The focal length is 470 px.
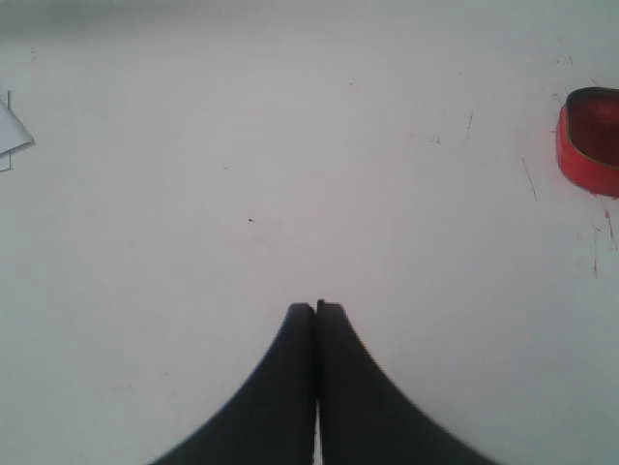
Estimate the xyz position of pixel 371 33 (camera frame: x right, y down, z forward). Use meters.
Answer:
(0.057, -0.160, 0.431)

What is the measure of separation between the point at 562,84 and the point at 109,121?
34.3cm

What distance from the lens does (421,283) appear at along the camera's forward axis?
0.252 m

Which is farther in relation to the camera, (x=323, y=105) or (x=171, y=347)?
(x=323, y=105)

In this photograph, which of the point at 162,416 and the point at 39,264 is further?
the point at 39,264

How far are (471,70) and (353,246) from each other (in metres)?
0.207

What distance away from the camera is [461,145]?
326 millimetres

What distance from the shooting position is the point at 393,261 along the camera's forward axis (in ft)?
0.861

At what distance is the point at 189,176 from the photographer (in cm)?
31.1

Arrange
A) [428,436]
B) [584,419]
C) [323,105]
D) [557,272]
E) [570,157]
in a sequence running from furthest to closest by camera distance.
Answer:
[323,105]
[570,157]
[557,272]
[584,419]
[428,436]

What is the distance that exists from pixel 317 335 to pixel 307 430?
3.0cm

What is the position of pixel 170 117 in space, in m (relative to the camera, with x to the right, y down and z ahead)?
(-0.103, -0.069, 0.355)

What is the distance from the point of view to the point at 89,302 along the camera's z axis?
249mm

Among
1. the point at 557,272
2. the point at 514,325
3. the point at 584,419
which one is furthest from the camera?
the point at 557,272

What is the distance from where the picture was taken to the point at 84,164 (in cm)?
32.3

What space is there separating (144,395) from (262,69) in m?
0.272

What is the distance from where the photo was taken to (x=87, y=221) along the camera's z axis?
28.7 centimetres

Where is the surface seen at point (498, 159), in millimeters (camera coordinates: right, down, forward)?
(125, -34, 316)

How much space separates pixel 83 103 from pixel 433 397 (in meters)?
0.324

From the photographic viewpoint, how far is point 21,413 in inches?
8.34

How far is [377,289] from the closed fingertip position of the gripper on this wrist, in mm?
135

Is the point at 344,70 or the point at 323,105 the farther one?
the point at 344,70

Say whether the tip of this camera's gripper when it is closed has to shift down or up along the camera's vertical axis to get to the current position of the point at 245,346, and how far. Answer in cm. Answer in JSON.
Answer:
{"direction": "down", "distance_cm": 3.4}

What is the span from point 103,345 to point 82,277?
4.6cm

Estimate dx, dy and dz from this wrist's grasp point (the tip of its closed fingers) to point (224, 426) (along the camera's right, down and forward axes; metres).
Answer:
(-0.013, -0.001, -0.052)

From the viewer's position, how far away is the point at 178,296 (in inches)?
9.83

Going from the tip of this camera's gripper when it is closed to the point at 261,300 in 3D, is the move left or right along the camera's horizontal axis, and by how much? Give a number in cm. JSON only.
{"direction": "left", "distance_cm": 2.6}
